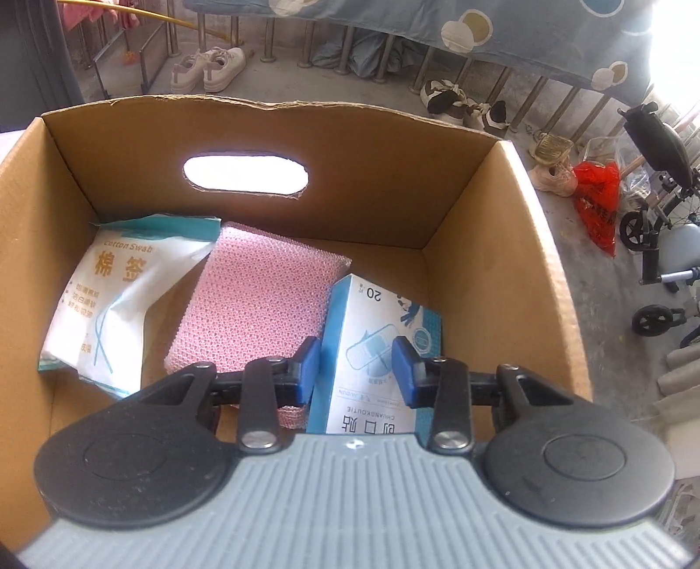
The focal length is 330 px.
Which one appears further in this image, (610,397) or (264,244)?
(610,397)

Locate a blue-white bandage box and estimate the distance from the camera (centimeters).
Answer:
(376, 350), 17.3 centimeters

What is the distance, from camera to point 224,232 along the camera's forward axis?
19.4 cm

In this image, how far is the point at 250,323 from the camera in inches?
6.85

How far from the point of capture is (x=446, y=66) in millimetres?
1028

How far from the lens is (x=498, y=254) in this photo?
0.161m

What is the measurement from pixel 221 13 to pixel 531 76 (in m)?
1.183

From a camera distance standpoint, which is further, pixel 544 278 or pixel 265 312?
pixel 265 312

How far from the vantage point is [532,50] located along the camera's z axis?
82.5 centimetres

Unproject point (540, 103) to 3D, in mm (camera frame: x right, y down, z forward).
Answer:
(757, -676, 1061)

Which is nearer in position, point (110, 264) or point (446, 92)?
point (110, 264)

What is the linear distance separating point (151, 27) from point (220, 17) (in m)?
0.316

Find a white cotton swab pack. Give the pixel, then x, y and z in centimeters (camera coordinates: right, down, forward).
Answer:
[114, 302], at (-14.1, 2.0, 15.2)

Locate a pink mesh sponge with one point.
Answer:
(258, 302)

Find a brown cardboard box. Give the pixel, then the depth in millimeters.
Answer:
(263,136), 154 millimeters

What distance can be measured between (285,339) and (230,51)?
122.3 cm

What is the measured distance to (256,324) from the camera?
0.175m

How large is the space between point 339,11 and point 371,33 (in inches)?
6.13

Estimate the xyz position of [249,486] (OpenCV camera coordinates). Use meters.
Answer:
(-0.019, 0.038, 0.045)

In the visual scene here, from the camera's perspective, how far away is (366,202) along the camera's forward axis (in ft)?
0.672

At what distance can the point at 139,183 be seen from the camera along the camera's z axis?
0.558ft
